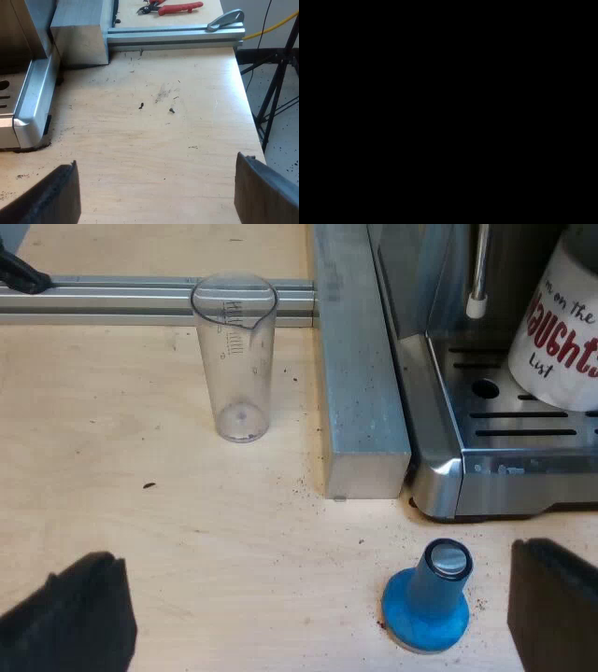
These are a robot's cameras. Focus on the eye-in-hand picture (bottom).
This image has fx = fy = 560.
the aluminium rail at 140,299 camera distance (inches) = 18.4
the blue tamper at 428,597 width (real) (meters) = 0.046
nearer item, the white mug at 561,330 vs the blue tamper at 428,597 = blue tamper
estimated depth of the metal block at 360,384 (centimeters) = 38.3
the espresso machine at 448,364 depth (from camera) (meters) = 0.394
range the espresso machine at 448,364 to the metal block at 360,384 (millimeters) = 65
